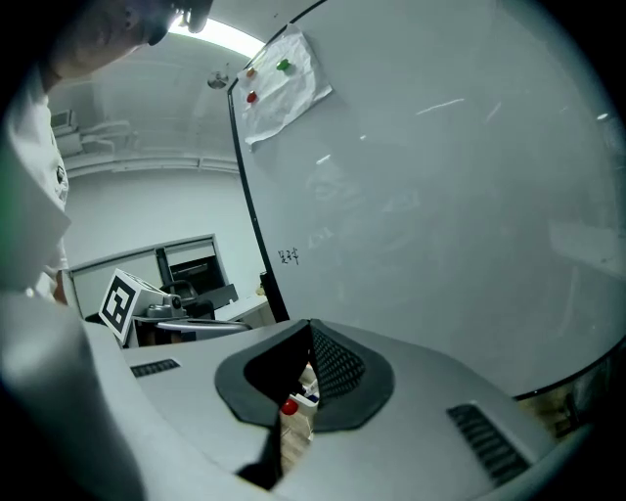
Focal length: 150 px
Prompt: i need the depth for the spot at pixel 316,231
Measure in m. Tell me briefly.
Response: The depth is 0.22 m.

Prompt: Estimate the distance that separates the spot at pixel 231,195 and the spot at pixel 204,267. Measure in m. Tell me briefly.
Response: Best guess: 1.27 m.

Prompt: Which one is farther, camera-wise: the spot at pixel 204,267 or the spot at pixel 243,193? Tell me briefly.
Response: Farther: the spot at pixel 243,193

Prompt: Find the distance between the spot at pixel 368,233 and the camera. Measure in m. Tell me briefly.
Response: Close to 0.17 m.

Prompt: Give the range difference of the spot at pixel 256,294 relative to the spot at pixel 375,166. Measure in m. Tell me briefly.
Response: The gap is 1.79 m.

